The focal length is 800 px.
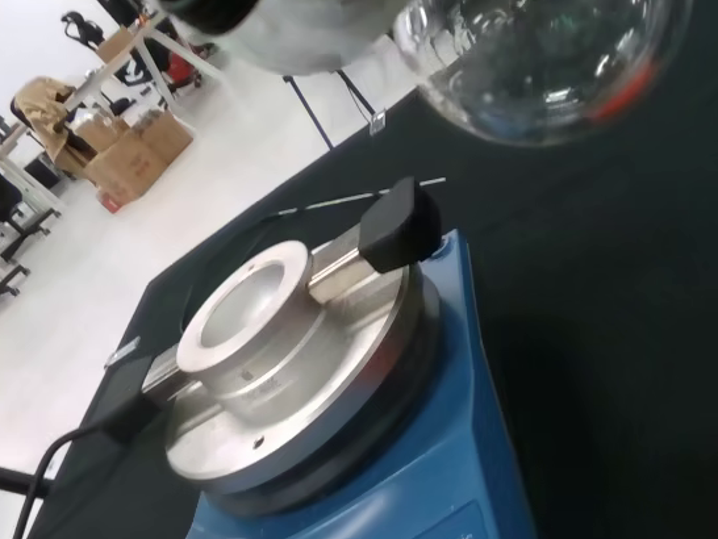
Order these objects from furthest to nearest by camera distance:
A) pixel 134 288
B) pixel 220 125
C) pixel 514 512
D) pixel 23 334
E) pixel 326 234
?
pixel 220 125
pixel 23 334
pixel 134 288
pixel 326 234
pixel 514 512

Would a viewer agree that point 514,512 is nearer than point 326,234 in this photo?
Yes

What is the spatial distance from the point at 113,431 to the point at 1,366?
4136 mm

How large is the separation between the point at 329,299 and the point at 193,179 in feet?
13.68

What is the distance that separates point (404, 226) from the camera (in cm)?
30.9

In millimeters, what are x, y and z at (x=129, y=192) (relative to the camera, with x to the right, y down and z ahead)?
(-1432, -481, 4999)

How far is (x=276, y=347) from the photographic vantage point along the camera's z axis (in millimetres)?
326

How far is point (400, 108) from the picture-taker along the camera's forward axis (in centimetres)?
79.4

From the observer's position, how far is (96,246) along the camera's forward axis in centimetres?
468.8

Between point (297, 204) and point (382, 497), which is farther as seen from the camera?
point (297, 204)

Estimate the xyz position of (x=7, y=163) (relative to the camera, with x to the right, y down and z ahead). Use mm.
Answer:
(-2591, -782, 5916)

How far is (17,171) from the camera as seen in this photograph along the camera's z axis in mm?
5970

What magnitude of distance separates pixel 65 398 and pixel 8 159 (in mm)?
3397

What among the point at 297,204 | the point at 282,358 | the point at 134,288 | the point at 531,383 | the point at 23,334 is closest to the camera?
the point at 282,358

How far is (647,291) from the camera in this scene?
378 mm

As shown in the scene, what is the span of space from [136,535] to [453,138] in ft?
1.24

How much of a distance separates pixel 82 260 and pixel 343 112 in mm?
2074

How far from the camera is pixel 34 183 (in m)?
6.05

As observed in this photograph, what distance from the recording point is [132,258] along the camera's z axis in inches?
157.23

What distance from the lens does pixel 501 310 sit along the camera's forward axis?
1.442ft

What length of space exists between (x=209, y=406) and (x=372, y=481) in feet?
0.31

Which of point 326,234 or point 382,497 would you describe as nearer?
point 382,497

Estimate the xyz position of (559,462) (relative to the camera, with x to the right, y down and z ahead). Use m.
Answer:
(0.083, 0.080, 0.338)
